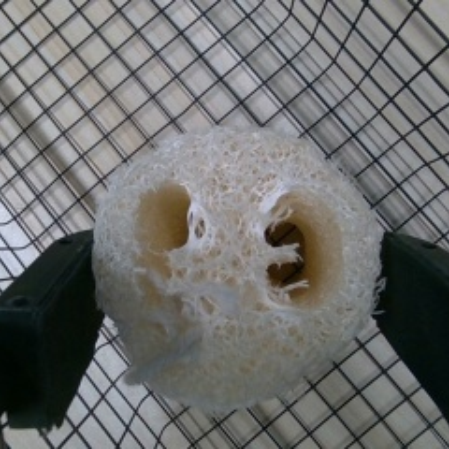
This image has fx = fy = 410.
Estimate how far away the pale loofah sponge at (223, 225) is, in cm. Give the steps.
Actual size ≈ 5.2 cm
Edges: (189, 135), (287, 390)
Apparent size = sqrt((287 - 189)^2 + (390 - 135)^2) = 273 px
Distance from the camera = focal length * actual size / apparent size = 410 * 5.2 / 273 = 7.8 cm
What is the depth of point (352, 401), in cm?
15.8
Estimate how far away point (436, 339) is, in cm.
7.4
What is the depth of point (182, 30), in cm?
16.9
